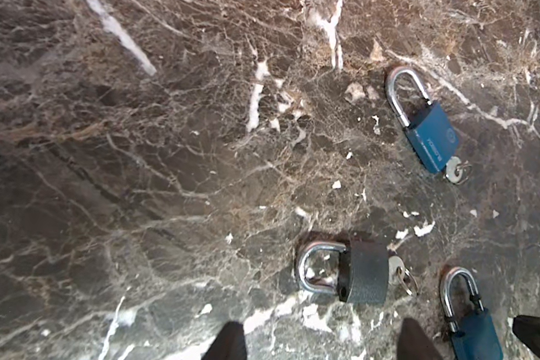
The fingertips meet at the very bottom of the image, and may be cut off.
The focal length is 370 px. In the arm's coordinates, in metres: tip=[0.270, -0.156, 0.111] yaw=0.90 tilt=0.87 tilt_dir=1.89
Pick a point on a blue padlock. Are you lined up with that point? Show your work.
Blue padlock: pixel (432, 136)
Spot straight below the gripper: (194, 285)
Error right in the image: about 0.153 m
Error up in the image: about 0.081 m
Image right, in the arm's axes = (cos(yaw), sin(yaw)) = (cos(0.90), sin(0.90)) = (0.622, 0.783)
Image up, in the arm's axes = (-sin(yaw), cos(yaw)) = (-0.783, 0.622)
Move = error right * image right + error up * image up = 0.153 * (0.622, 0.783) + 0.081 * (-0.783, 0.622) = (0.032, 0.170) m
New position = tip + move = (0.270, -0.156) + (0.032, 0.170) = (0.302, 0.014) m
Distance to move = sqrt(0.032^2 + 0.170^2) = 0.173 m
Lined up (within 0.02 m)? 0.173 >= 0.02, so no
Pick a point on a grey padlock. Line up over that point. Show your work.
Grey padlock: pixel (362, 282)
Spot straight below the gripper: (194, 285)
Error right in the image: about 0.090 m
Error up in the image: about -0.004 m
Image right, in the arm's axes = (cos(yaw), sin(yaw)) = (cos(0.90), sin(0.90)) = (0.622, 0.783)
Image up, in the arm's axes = (-sin(yaw), cos(yaw)) = (-0.783, 0.622)
Move = error right * image right + error up * image up = 0.090 * (0.622, 0.783) + (-0.004) * (-0.783, 0.622) = (0.059, 0.068) m
New position = tip + move = (0.270, -0.156) + (0.059, 0.068) = (0.329, -0.088) m
Distance to move = sqrt(0.059^2 + 0.068^2) = 0.090 m
Already lined up (within 0.02 m)? 0.090 >= 0.02, so no
